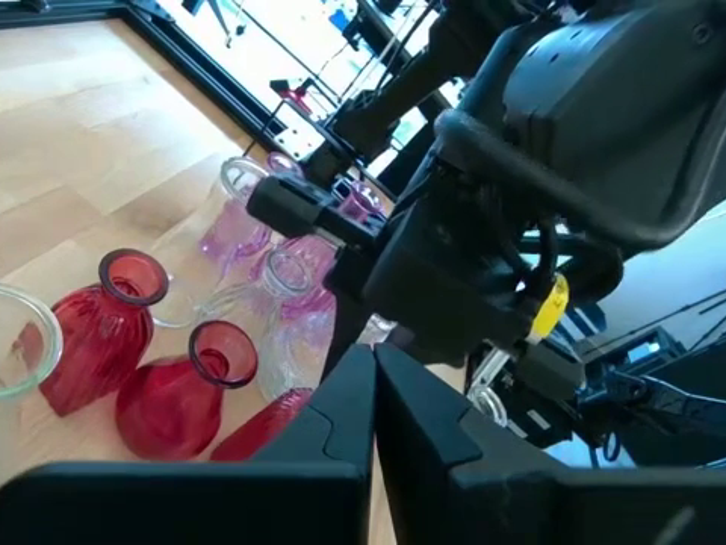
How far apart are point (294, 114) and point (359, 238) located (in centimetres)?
62.3

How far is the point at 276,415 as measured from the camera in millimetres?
294

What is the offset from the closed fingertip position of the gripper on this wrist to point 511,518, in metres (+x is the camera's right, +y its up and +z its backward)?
(0.012, -0.002, 0.065)

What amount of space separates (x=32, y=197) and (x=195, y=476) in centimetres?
47.8

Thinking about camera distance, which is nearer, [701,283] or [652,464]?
[652,464]

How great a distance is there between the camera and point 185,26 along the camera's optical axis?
29.52 inches

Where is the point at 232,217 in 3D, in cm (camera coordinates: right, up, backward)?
(-11.6, 4.9, -42.3)

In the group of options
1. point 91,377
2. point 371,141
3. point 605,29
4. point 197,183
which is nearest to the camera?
point 605,29

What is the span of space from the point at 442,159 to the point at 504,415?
674mm

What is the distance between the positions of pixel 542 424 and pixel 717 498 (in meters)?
0.873

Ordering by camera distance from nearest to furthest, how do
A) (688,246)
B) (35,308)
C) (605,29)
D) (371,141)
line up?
(605,29)
(35,308)
(371,141)
(688,246)

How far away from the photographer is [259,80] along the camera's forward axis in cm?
81.9

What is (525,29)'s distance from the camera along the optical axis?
0.735ft

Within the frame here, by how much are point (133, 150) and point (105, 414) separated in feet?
1.093

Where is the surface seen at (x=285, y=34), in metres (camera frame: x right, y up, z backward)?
(-0.458, 1.388, -2.820)

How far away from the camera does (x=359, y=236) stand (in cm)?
25.0

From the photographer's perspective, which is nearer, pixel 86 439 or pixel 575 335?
pixel 86 439

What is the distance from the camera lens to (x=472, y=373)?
739 mm

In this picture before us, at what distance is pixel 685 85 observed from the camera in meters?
0.151

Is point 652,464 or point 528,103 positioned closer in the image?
point 528,103

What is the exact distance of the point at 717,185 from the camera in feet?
0.551

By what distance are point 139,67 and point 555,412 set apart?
0.817m

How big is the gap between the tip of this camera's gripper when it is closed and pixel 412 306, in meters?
0.085

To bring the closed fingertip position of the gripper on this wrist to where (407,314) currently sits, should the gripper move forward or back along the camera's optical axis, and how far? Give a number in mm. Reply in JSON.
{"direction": "forward", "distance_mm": 85}

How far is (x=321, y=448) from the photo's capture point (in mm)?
60

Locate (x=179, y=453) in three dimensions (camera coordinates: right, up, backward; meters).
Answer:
(-0.116, -0.114, -0.299)

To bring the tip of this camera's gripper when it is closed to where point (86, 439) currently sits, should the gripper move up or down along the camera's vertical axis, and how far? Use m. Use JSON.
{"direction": "down", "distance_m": 0.087}
